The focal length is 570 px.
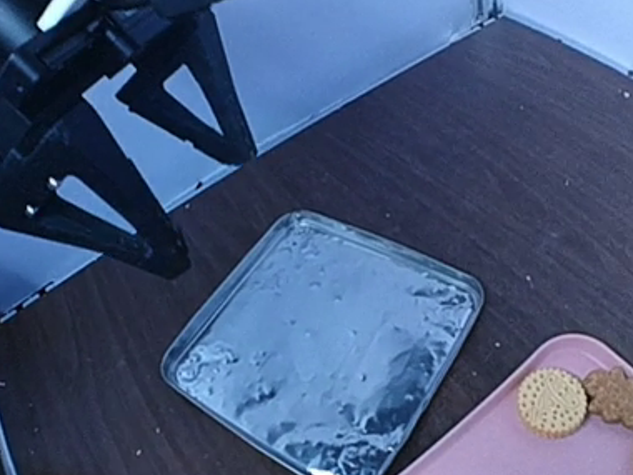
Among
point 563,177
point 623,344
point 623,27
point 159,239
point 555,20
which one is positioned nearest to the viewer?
point 159,239

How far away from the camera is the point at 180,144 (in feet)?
1.81

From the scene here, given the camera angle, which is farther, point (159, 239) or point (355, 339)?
point (355, 339)

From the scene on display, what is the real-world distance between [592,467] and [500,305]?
0.450 ft

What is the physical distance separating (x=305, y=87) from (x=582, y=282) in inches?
14.39

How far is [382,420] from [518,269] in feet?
0.52

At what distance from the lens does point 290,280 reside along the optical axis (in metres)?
0.45

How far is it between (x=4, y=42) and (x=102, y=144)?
0.06 metres

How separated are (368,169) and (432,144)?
0.07m

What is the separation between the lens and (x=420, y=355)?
1.263 feet

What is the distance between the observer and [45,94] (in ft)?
0.58

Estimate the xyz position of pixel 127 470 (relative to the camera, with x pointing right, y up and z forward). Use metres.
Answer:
(-0.134, -0.167, 0.366)

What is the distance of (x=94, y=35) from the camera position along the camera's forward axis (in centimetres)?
19.1

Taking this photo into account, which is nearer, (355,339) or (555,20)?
(355,339)

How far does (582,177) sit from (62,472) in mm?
494

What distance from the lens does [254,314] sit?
0.43 metres

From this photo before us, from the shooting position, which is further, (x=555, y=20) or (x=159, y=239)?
(x=555, y=20)

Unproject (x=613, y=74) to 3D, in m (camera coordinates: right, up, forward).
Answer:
(0.329, 0.179, 0.548)

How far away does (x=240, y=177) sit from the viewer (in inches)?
21.37

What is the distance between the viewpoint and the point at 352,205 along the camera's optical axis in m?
0.49

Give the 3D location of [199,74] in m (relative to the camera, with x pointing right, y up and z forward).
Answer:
(-0.054, 0.076, 0.251)

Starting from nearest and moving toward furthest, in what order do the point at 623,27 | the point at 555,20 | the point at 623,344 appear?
the point at 623,344 → the point at 623,27 → the point at 555,20

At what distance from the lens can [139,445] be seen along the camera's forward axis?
0.38 m
